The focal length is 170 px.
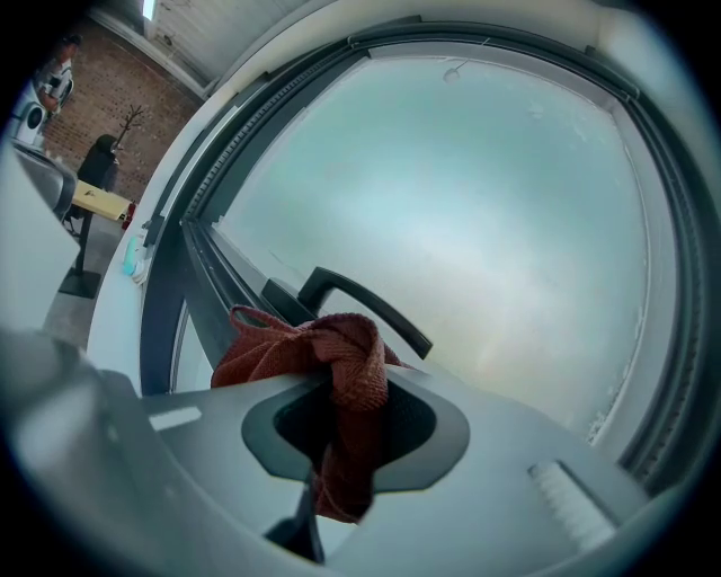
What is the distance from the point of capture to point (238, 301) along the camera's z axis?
0.500 feet

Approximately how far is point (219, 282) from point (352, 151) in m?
0.263

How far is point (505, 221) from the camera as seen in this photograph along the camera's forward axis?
0.138m

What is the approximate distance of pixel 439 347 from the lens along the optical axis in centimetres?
14.0

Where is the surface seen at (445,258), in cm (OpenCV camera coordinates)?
(8.4, -2.3, 15.4)

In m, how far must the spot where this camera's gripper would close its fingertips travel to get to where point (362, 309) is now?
0.059

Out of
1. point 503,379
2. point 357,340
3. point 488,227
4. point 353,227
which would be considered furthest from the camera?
point 353,227

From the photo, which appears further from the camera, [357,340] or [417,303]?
[417,303]

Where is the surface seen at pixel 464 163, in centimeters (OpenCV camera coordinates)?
(12.9, -14.4, 16.3)

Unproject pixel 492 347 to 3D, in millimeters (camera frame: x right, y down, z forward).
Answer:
(120, 59, 123)

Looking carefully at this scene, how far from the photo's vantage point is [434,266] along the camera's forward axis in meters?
0.156

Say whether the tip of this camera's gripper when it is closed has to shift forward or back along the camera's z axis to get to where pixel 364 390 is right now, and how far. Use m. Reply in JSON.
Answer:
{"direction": "back", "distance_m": 0.039}

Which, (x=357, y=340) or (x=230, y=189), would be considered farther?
(x=230, y=189)

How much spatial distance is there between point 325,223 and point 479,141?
240 millimetres

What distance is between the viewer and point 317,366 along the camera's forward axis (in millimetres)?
86

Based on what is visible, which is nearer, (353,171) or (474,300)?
(474,300)

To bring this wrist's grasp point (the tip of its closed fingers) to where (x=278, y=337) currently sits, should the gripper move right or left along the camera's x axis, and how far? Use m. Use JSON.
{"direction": "left", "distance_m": 0.043}

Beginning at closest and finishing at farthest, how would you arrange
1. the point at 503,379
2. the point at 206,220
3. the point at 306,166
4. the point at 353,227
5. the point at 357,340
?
the point at 357,340
the point at 503,379
the point at 353,227
the point at 306,166
the point at 206,220

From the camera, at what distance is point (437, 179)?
0.171 metres

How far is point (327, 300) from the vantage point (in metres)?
0.161

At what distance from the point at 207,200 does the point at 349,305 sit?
1.404ft

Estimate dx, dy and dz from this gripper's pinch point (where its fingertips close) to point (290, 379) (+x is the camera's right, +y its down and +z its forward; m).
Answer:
(-0.028, -0.003, -0.030)

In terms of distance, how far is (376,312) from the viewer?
0.124 metres

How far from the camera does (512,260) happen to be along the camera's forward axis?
0.130m

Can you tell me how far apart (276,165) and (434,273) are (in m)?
0.378

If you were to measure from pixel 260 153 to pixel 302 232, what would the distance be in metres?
0.322

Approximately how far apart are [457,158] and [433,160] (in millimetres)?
32
